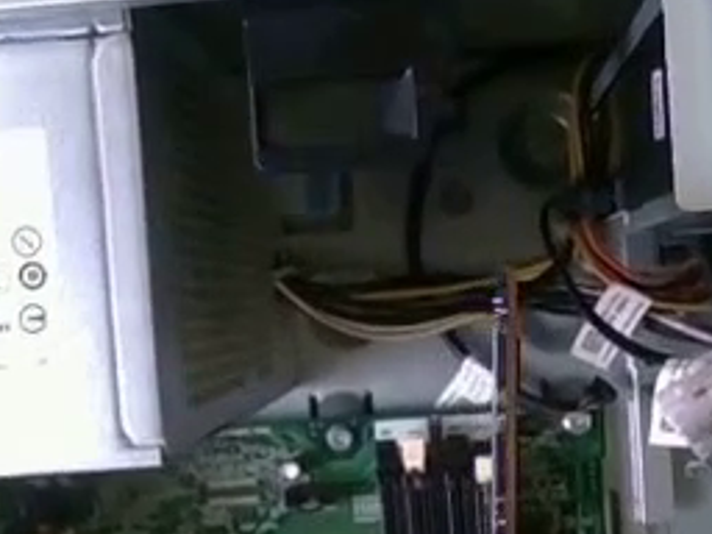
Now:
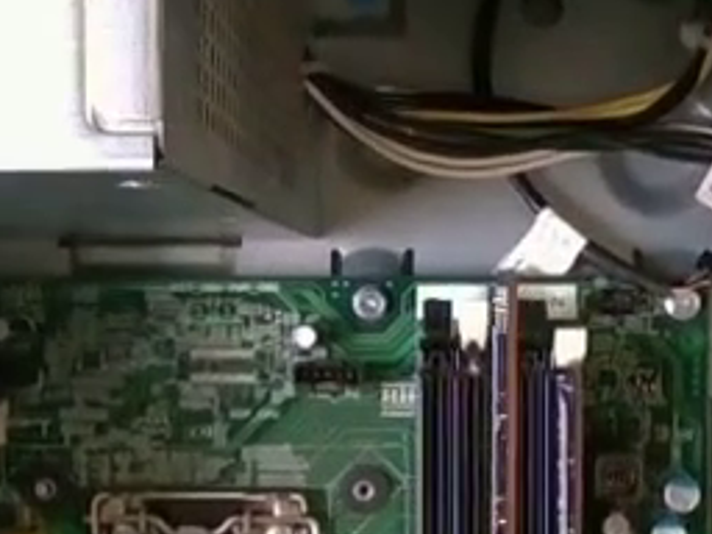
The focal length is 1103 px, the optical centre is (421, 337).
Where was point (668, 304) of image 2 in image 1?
[566, 423]
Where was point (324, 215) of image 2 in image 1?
[301, 369]
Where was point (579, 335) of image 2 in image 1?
[491, 460]
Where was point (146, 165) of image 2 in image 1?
[157, 463]
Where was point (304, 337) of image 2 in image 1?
[290, 470]
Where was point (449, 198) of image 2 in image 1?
[395, 351]
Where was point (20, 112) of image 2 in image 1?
[83, 438]
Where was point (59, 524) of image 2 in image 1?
out of view
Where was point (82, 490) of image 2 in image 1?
out of view
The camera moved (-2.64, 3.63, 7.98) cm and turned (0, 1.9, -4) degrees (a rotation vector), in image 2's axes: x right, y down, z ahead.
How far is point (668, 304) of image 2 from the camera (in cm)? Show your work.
Same point in image 1: (566, 423)
Lens distortion: small
Without the rotation = (566, 423) rotated by (0, -1.9, 4) degrees = (523, 431)
Shift in x = 523 - 668 = -145 px
Pixels from centre = 523 - 421 = 102 px
Depth = (focal length * move right - pixels from centre * move ahead) / shift = (1103 * (-2.64) - 102 * 7.98) / (-145) = (-2911.92 - 813.96) / (-145) = -3725.88 / (-145) = 25.7 cm
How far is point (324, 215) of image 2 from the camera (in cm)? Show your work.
Same point in image 1: (301, 369)
Lens distortion: small
Without the rotation = (301, 369) rotated by (0, -1.9, 4) degrees = (262, 359)
Shift in y = 359 - 215 = 144 px
Pixels from centre = 359 - 337 = 22 px
Depth = (focal length * move down - pixels from centre * move ahead) / shift = (1103 * 3.63 - 22 * 7.98) / 144 = (4003.89 - 175.56) / 144 = 3828.33 / 144 = 26.6 cm
